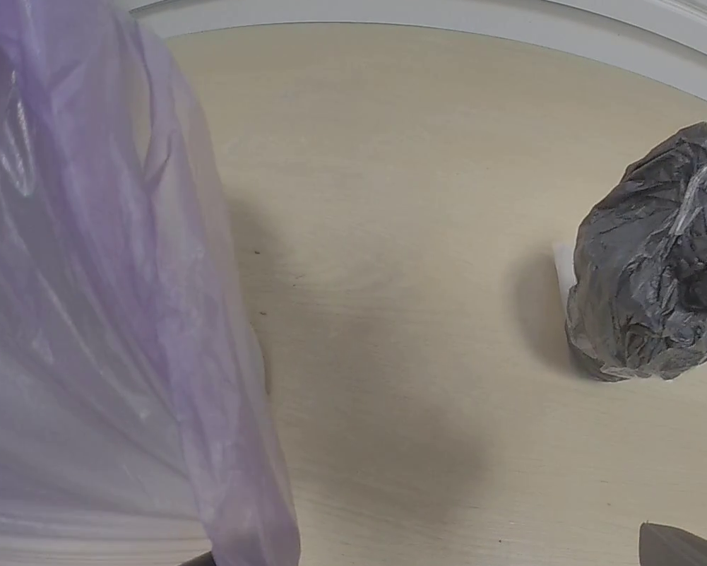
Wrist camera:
camera-to-spot at <205, 51> distance: 64 centimetres.
range offset the spot at <259, 232> behind the spot at <638, 343>: 21 centimetres.
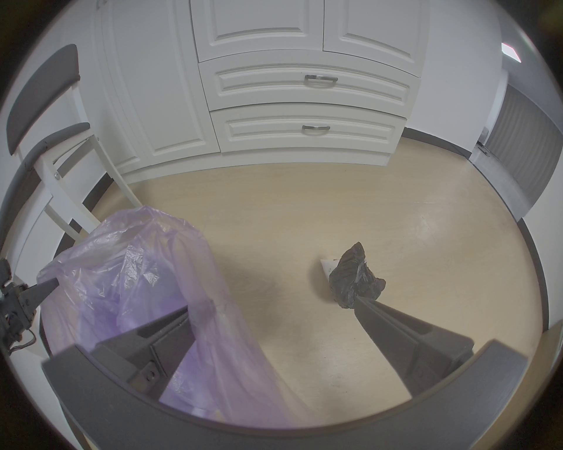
camera-to-spot at <226, 197> distance: 54 centimetres.
range offset the spot at <414, 217> behind the spot at <328, 264>: 9 centimetres.
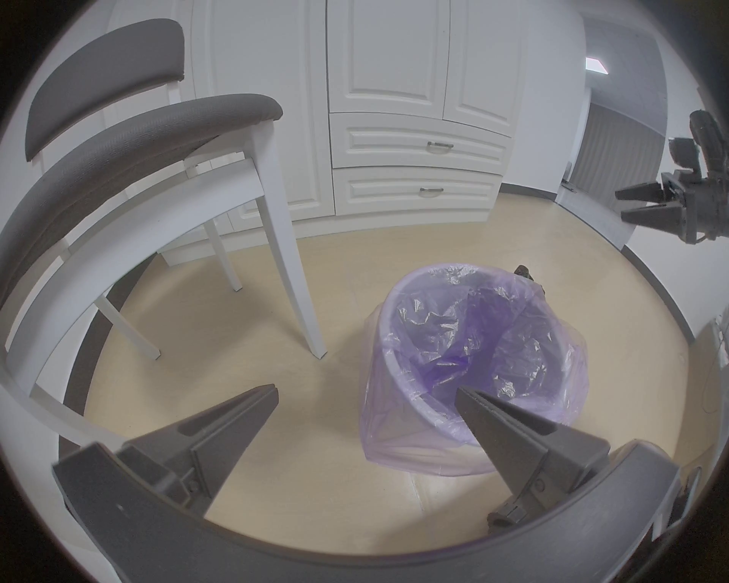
camera-to-spot at <268, 402> distance: 8 centimetres.
range offset the spot at <201, 268> behind the spot at <305, 454>: 37 centimetres.
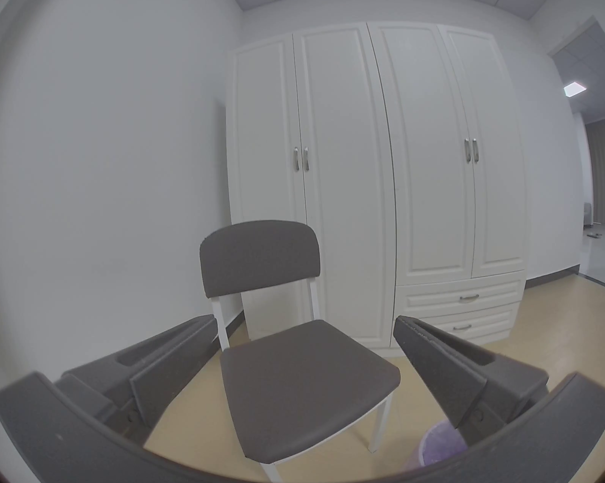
camera-to-spot at <470, 290> distance: 78 centimetres.
range offset the spot at <392, 91> behind the spot at <331, 390>: 30 centimetres.
